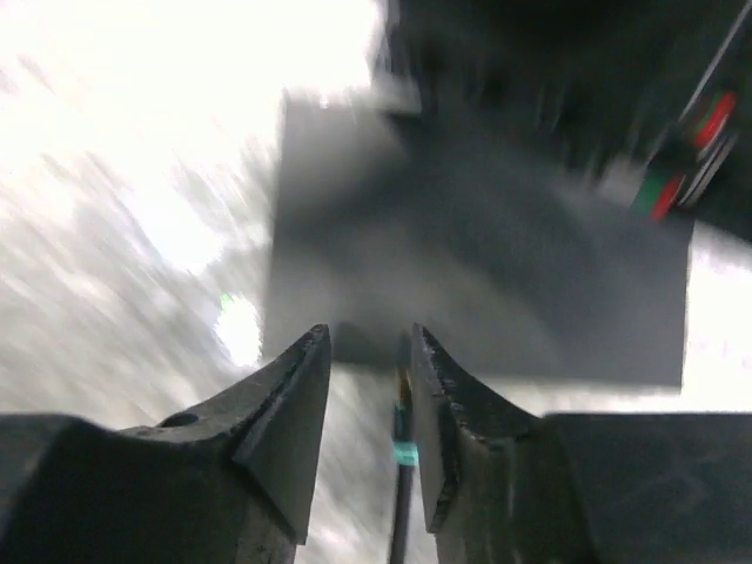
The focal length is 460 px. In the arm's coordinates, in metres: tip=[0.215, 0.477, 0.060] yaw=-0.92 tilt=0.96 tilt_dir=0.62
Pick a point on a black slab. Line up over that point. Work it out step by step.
Black slab: pixel (455, 234)
Going straight down, the gripper lands at: (368, 333)
Offset right in the picture ≈ 0.036 m
Offset up in the picture ≈ 0.041 m
Picture right, in the arm's axes = (cos(yaw), sin(yaw)) = (cos(-0.92), sin(-0.92)) = (0.606, -0.796)
Picture up, in the arm's axes = (-sin(yaw), cos(yaw)) = (0.796, 0.606)
Move = offset right * picture right + offset up * picture up = 0.036 * (0.606, -0.796) + 0.041 * (0.796, 0.606) = (0.054, -0.004) m
New position = tip + move = (0.215, 0.477) + (0.054, -0.004) = (0.269, 0.473) m
Distance to move = sqrt(0.054^2 + (-0.004)^2) = 0.054 m
Lined up already (within 0.02 m)? 0.054 >= 0.02, so no
